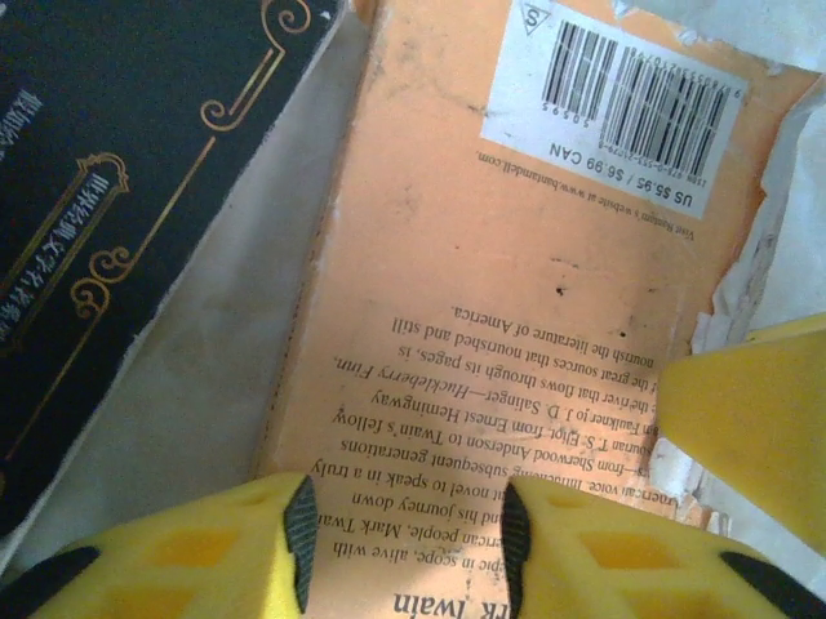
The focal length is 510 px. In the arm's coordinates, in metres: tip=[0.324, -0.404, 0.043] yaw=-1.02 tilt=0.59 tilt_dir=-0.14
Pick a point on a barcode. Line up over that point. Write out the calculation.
Barcode: at (617, 97)
Going straight down, the gripper lands at: (394, 486)
Gap right in the picture ≈ 0.046 m
Gap up in the picture ≈ 0.081 m
Picture right, in the arm's axes = (cos(yaw), sin(yaw)) = (cos(-1.02), sin(-1.02)) = (0.523, -0.852)
Picture up, in the arm's axes = (-sin(yaw), cos(yaw)) = (0.852, 0.523)
Move = gap right × picture right + gap up × picture up = 0.046 × (0.523, -0.852) + 0.081 × (0.852, 0.523) = (0.093, 0.003) m
New position = tip + move = (0.324, -0.404) + (0.093, 0.003) = (0.417, -0.401) m
Distance to move = √(0.093² + 0.003²) = 0.093 m
Lined up before moving (within 0.02 m)? 0.093 ≥ 0.02, so no
